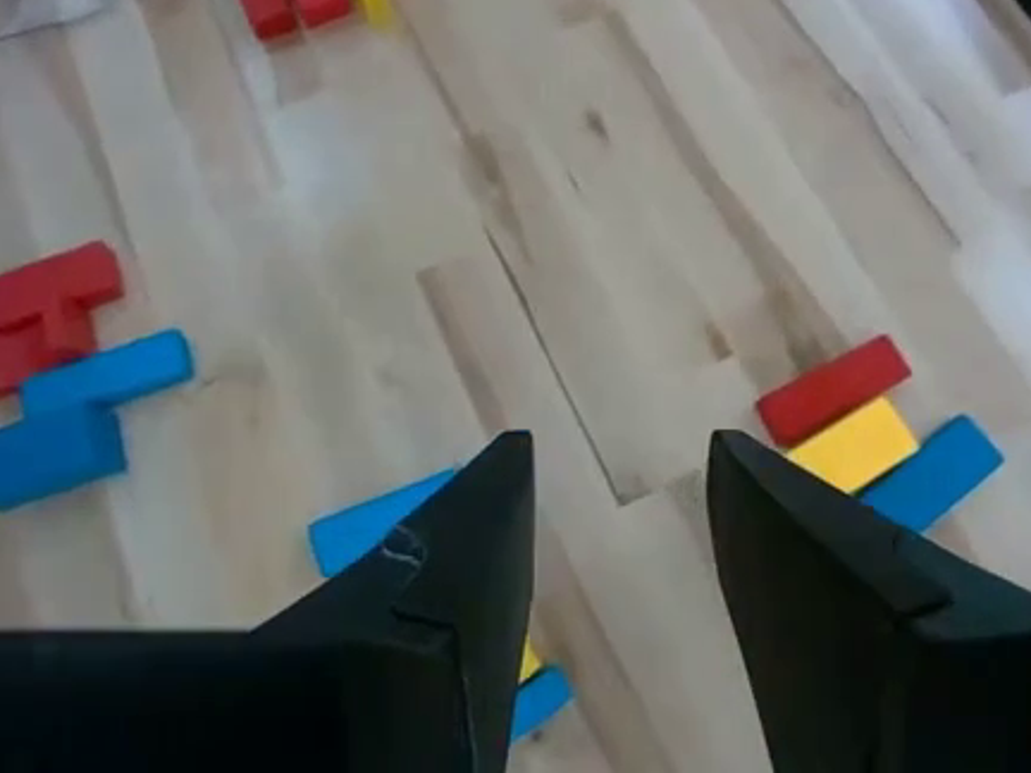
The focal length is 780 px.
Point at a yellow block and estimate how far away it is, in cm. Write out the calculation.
Pixel: (867, 442)
Opposite edges: (836, 422), (872, 481)
Span in the image = sqrt((872 - 836)^2 + (481 - 422)^2) = 69 px
Physical span ≈ 3.1 cm
Distance from the camera = focal length * physical span / span in the image = 780 * 3.1 / 69 = 35.0 cm
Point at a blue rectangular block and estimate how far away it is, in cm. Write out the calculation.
Pixel: (142, 366)
Opposite edges: (22, 407), (190, 351)
Span in the image = sqrt((190 - 22)^2 + (407 - 351)^2) = 177 px
Physical span ≈ 8.1 cm
Distance from the camera = focal length * physical span / span in the image = 780 * 8.1 / 177 = 35.7 cm
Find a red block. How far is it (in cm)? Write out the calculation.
Pixel: (857, 378)
Opposite edges: (768, 426), (900, 354)
Span in the image = sqrt((900 - 768)^2 + (426 - 354)^2) = 150 px
Physical span ≈ 7.7 cm
Distance from the camera = focal length * physical span / span in the image = 780 * 7.7 / 150 = 40.0 cm
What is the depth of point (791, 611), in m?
0.078
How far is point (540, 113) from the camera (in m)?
0.445
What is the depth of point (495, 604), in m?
0.070
